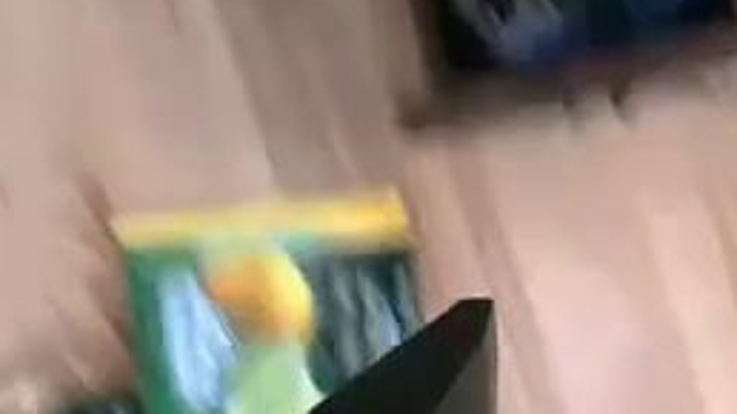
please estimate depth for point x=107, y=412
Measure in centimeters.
Maybe 26.4 cm.
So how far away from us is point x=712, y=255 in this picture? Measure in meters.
About 0.225 m.
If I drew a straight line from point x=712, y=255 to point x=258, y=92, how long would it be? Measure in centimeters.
Estimated: 12.4 cm.
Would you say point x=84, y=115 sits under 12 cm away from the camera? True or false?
False.
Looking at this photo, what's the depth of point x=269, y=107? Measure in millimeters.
That's 249 mm.
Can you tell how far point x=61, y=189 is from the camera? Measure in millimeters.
Depth: 264 mm.
